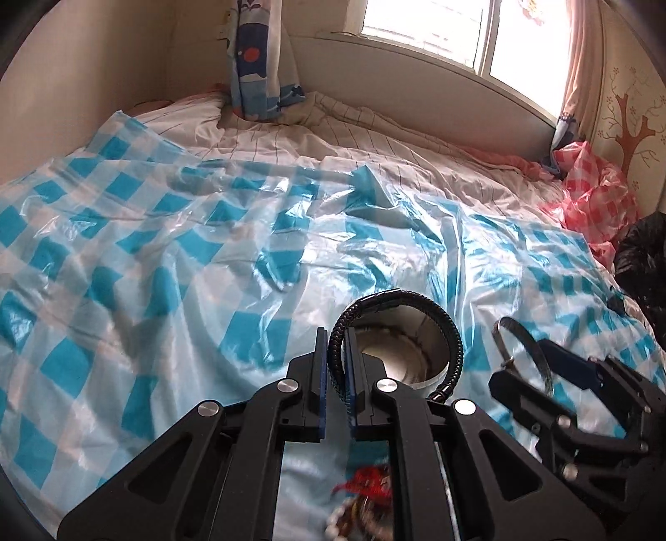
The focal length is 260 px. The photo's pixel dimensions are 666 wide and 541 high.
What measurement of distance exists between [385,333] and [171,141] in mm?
610

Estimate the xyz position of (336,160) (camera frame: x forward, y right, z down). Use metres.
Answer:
(0.562, 0.012, -0.257)

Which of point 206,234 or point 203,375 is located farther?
point 206,234

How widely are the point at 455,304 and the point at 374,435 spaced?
10.28 inches

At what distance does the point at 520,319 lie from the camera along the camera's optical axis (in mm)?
264

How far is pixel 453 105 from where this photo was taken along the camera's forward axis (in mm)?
838

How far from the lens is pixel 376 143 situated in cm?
74.5

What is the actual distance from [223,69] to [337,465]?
1.21m

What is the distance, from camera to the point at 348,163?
55.3cm

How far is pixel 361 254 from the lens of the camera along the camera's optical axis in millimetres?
344

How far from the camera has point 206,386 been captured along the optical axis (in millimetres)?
168

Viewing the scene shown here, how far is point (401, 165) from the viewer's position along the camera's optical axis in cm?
61.0

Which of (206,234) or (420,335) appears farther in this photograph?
(206,234)

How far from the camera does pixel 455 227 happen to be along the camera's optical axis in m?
0.42

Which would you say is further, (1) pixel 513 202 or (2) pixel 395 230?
(1) pixel 513 202

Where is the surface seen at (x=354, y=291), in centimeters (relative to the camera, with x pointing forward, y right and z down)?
(29.0, 2.6, 2.3)

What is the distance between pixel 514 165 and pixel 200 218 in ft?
4.14

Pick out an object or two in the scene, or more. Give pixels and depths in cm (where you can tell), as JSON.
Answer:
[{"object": "black bag", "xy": [641, 257]}, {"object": "black braided bracelet", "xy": [452, 333]}, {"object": "round metal tin", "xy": [416, 333], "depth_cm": 17.9}, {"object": "red-checked plastic bag", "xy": [591, 199]}]
